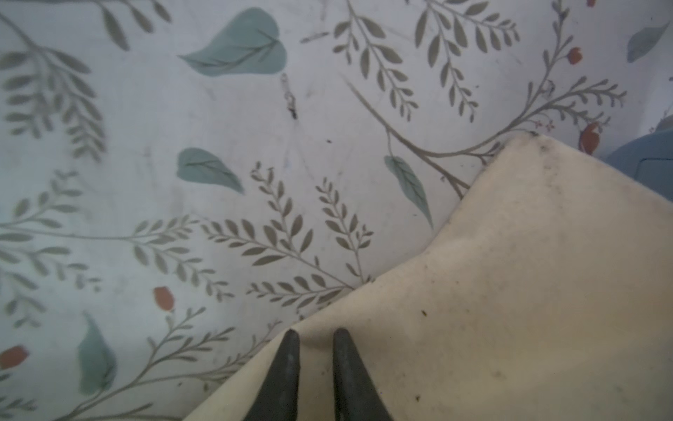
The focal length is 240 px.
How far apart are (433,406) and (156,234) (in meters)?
0.13

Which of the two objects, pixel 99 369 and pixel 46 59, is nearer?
pixel 46 59

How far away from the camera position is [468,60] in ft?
0.30

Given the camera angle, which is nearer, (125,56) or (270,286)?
(125,56)

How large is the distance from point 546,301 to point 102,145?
0.19 metres

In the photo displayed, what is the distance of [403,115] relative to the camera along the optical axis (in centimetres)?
9.2

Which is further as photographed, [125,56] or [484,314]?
[484,314]

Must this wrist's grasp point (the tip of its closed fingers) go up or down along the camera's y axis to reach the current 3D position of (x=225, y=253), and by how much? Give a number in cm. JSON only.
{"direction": "up", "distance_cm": 3.5}

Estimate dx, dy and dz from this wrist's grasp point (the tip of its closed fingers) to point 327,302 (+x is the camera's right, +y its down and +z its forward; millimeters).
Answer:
(3, -13, 5)

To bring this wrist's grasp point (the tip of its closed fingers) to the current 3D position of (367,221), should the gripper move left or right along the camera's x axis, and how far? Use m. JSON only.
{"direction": "right", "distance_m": 0.019}

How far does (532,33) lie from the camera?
3.74 inches

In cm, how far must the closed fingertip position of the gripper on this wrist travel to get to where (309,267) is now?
2.8

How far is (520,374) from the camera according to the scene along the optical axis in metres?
0.11

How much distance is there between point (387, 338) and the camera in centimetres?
10.0

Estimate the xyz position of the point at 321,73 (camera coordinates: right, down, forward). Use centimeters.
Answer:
(0.1, -4.4, 8.3)

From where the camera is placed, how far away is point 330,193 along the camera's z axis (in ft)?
0.30

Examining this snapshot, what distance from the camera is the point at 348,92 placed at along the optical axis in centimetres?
8.6

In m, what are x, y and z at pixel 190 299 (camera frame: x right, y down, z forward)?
(-0.049, 0.033, 0.089)

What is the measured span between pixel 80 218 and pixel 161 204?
25 mm

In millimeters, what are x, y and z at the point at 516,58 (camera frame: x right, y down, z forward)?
(80, -57, 96)

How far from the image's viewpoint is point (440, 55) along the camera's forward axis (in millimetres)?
90

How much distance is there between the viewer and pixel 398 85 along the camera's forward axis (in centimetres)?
8.9

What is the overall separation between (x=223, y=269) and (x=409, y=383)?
0.09 meters

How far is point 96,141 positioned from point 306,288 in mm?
85

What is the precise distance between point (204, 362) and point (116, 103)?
0.304ft
